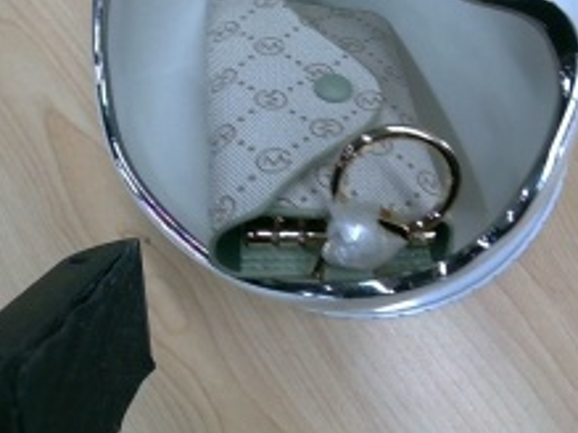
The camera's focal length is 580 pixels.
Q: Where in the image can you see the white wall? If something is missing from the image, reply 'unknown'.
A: unknown
